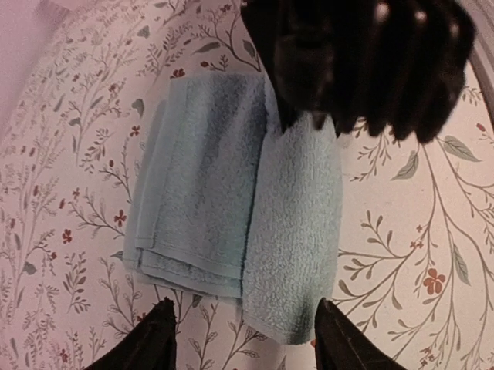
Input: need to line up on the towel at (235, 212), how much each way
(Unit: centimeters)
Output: Needs 0.6 cm left and 0.3 cm up to point at the towel at (235, 212).
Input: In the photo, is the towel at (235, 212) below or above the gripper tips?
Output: In the photo, the towel at (235, 212) is above the gripper tips.
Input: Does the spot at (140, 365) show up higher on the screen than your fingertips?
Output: No.
